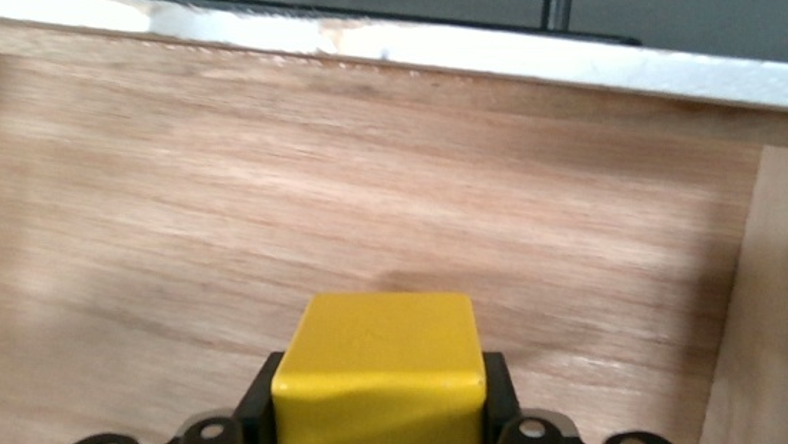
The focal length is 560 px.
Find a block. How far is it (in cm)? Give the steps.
Pixel: (381, 383)
Opposite edges: (276, 413), (481, 413)
Span in the image = 481 − 276 = 205 px
Real span ≈ 4.7 cm
Distance from the camera = focal length × real span ÷ span in the image = 560 × 4.7 ÷ 205 = 12.8 cm
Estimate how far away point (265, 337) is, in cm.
20.5
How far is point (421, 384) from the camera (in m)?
0.127
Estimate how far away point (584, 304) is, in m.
0.191
